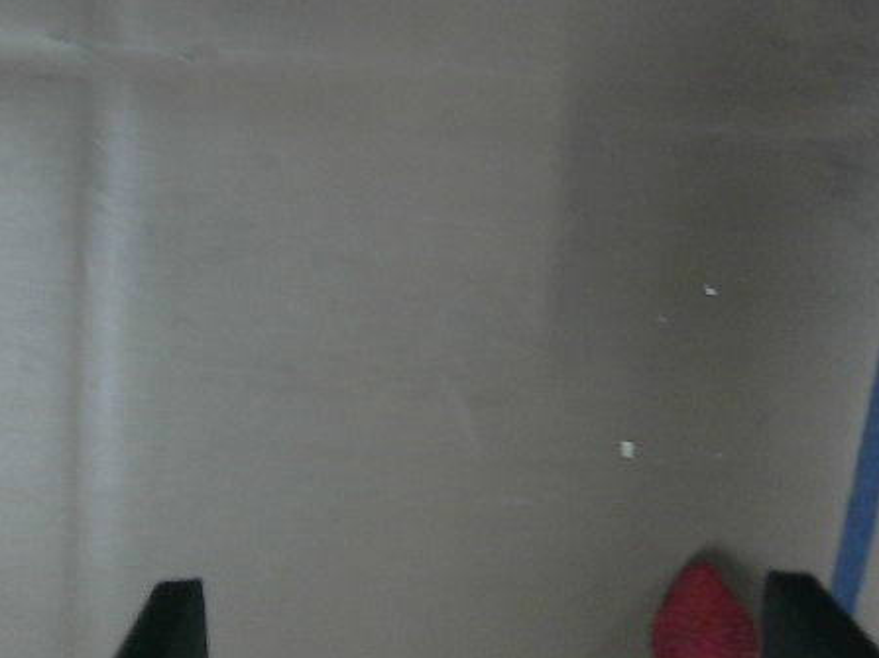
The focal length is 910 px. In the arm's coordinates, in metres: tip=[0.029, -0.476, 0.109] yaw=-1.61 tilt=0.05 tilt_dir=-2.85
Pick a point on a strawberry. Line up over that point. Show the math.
Strawberry: at (703, 629)
Where the gripper would land: (446, 407)
Error right in the picture ~ 0.074 m
Error up in the picture ~ -0.064 m
Picture right, in the arm's axes = (cos(yaw), sin(yaw)) = (cos(-1.61), sin(-1.61)) = (-0.039, -0.999)
Picture up, in the arm's axes = (-sin(yaw), cos(yaw)) = (0.999, -0.039)
Move = error right * picture right + error up * picture up = 0.074 * (-0.039, -0.999) + (-0.064) * (0.999, -0.039) = (-0.067, -0.071) m
Goal = tip + move = (0.029, -0.476) + (-0.067, -0.071) = (-0.038, -0.547) m
Length of the move = sqrt((-0.067)**2 + (-0.071)**2) = 0.098 m
Lined up before the move (within 0.02 m)? 0.098 >= 0.02, so no
